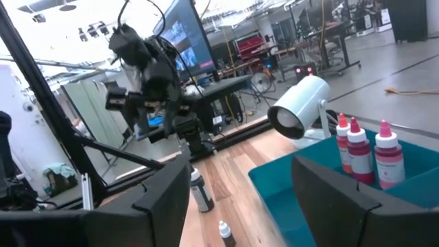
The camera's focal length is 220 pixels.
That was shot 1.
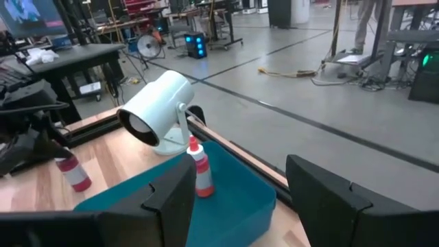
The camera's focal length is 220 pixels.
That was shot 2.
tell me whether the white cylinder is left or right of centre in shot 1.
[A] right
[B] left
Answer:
A
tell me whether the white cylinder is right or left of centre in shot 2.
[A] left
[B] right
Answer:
A
